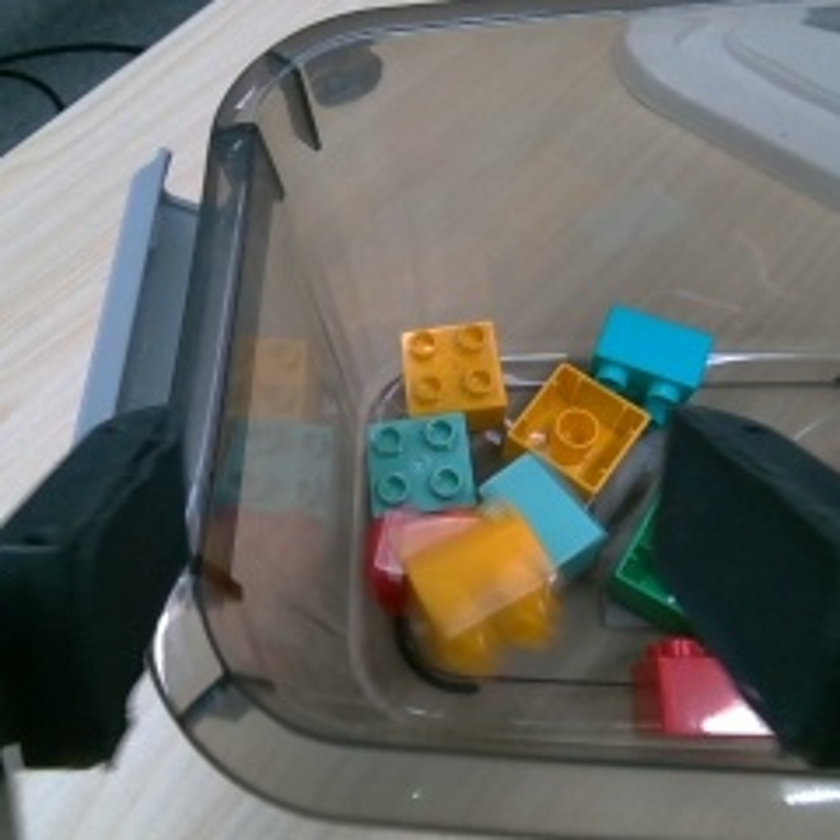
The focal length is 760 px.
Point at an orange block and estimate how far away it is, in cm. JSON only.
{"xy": [579, 428], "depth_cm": 23.7}
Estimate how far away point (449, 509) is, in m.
0.226
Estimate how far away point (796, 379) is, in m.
0.256
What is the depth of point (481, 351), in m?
0.249
